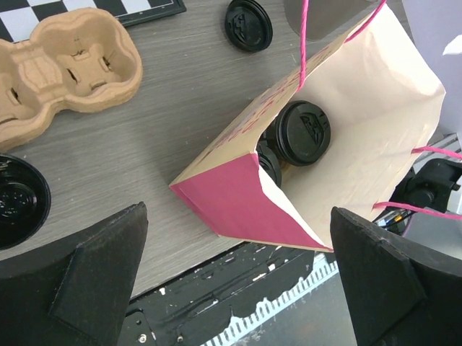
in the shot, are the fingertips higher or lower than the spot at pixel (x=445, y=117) lower
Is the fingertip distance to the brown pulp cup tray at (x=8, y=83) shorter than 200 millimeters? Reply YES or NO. NO
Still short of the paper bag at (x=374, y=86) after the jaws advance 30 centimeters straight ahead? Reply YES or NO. NO
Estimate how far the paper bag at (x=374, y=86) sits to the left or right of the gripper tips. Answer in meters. 0.15 meters to the right
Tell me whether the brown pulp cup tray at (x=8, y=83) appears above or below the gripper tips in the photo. above
